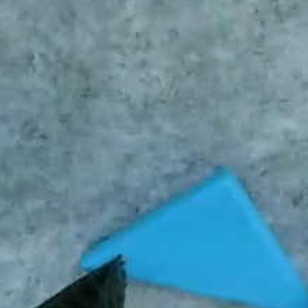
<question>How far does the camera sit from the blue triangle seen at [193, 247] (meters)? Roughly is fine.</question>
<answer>0.12</answer>
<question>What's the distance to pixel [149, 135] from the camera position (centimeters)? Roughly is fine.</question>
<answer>12</answer>
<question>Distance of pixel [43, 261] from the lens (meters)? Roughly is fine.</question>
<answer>0.13</answer>
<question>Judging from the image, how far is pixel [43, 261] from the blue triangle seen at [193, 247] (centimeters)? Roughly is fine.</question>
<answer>3</answer>
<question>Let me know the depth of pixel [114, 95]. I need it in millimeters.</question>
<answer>119</answer>
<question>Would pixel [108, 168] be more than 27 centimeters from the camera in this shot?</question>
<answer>no</answer>
